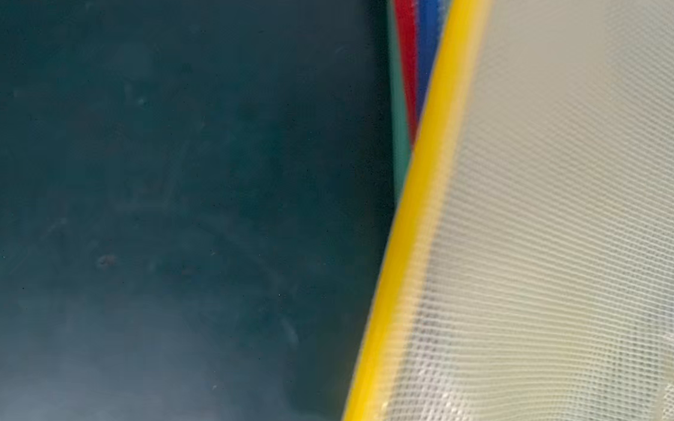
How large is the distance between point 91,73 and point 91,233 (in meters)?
0.050

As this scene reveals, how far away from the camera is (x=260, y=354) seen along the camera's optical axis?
0.161m

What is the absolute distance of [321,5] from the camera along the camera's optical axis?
15.7cm

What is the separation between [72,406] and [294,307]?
84mm

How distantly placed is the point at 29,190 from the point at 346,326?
0.399ft

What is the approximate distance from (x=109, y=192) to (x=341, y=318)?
9.7 centimetres

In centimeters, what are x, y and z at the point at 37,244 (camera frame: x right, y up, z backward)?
(-10.0, -1.1, -13.9)

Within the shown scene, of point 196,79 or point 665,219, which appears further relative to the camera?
point 665,219

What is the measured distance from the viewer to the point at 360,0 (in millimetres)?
160

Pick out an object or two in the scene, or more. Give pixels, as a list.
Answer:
- yellow document bag (590, 184)

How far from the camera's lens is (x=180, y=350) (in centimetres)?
15.4

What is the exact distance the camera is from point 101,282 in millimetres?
146

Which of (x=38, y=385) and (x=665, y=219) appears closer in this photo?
(x=38, y=385)

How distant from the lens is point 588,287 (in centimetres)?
16.3

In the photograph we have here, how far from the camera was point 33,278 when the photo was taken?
0.140 metres

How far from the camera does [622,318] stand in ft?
0.562

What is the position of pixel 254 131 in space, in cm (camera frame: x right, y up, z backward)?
(-3.0, 2.7, -15.4)
